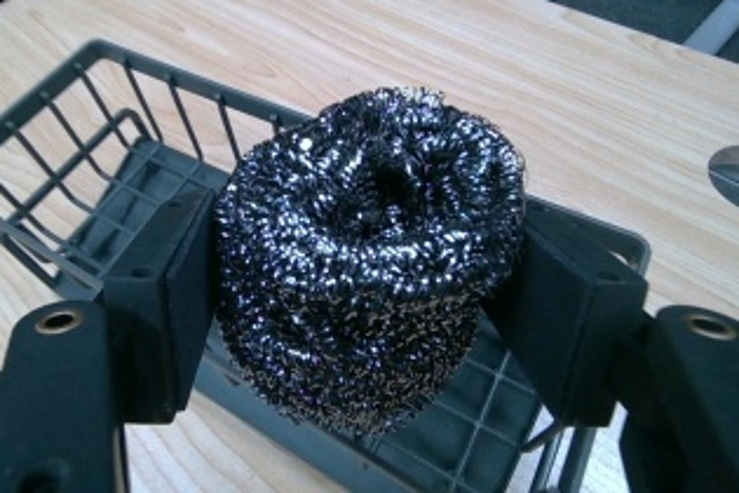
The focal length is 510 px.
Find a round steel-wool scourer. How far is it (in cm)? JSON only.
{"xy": [369, 212], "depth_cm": 8.5}
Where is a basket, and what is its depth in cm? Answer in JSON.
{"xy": [132, 146], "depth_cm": 26.3}
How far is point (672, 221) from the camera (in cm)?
25.7
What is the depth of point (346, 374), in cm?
7.9
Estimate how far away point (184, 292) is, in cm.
7.7
